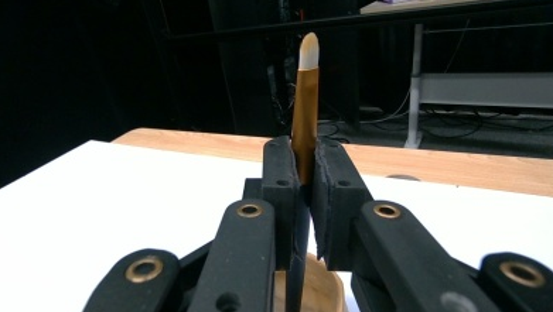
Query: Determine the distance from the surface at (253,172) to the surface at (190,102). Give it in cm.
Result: 123.8 cm.
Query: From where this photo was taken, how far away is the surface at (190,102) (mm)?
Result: 1515 mm.
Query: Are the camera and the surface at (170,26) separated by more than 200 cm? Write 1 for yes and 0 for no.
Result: 0
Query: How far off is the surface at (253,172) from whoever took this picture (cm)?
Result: 37.9 cm.
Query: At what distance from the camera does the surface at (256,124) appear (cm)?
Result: 159.2 cm.
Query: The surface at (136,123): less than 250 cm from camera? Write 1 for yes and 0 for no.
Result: 1
